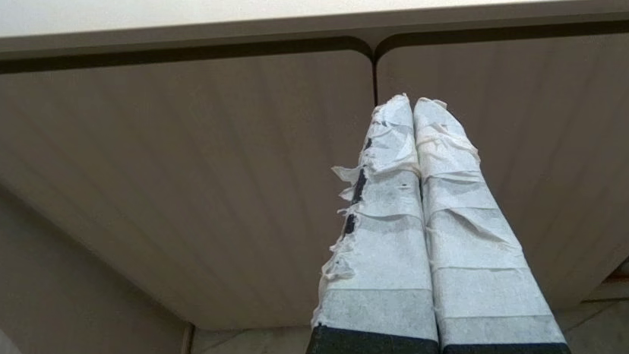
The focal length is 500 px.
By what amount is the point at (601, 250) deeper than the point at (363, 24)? 38.9 cm
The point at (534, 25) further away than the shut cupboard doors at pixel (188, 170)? no
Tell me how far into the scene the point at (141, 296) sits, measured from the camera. 101.5 cm
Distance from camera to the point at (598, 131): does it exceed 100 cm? no
